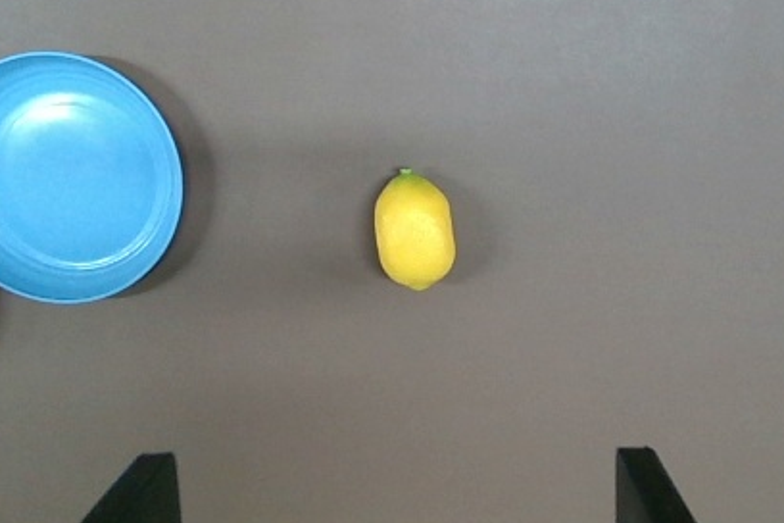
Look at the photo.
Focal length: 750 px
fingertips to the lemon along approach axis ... 15.0 inches.
